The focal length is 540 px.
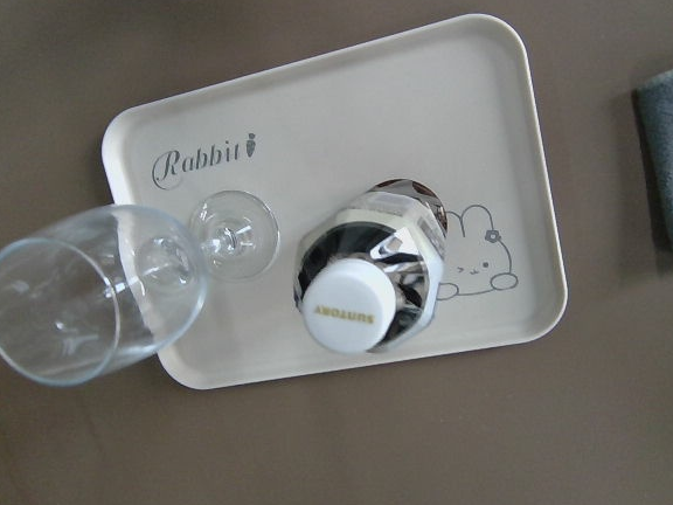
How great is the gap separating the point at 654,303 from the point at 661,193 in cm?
7.4

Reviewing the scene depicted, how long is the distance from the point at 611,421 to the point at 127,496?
1.301 ft

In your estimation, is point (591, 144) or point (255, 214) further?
point (255, 214)

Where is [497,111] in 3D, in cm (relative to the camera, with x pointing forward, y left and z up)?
(35.4, -10.6, 9.3)

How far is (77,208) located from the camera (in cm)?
43.1

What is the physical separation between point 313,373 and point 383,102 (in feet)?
0.677

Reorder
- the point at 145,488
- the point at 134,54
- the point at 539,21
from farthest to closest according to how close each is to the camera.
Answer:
the point at 145,488, the point at 134,54, the point at 539,21

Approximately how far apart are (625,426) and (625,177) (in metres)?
0.174

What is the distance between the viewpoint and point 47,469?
486mm

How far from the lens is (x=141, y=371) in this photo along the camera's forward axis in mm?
447

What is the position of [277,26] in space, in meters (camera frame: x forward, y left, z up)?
(0.373, 0.041, 0.157)

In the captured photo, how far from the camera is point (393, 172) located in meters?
0.376

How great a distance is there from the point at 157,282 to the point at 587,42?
0.295m

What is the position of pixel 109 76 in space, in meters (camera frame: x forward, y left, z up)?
(0.405, 0.169, 0.131)

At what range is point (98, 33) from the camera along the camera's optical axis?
1.312 feet

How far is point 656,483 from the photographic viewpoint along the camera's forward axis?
37.9cm

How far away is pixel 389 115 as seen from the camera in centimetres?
36.9

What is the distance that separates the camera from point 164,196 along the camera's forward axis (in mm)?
413

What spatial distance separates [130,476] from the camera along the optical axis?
46.9cm

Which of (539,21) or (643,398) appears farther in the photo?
(643,398)

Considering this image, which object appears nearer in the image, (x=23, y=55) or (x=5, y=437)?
(x=23, y=55)

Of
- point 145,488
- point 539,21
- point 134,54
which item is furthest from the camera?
point 145,488

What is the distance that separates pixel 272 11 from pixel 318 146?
0.319 ft
